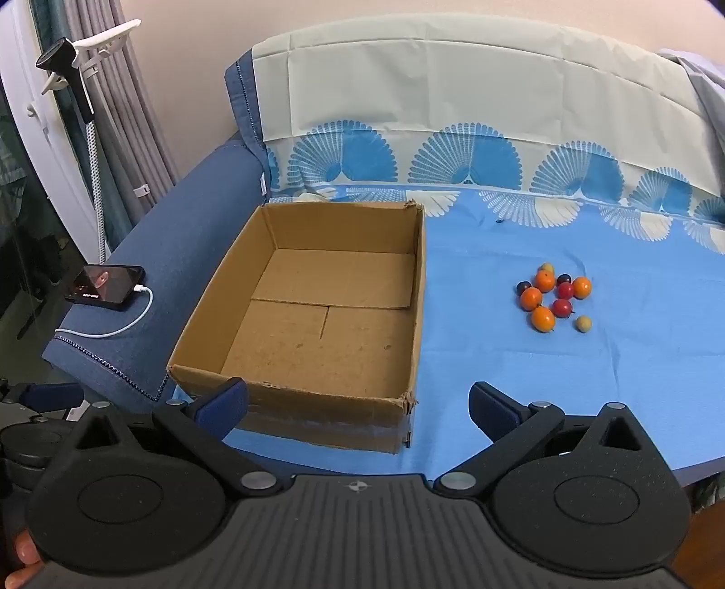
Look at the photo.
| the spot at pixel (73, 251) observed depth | 0.910m |
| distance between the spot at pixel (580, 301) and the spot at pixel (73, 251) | 1.506m |
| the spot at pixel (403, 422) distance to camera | 0.330m |
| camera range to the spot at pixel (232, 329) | 0.495m |
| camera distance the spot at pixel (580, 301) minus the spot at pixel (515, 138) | -0.150m |
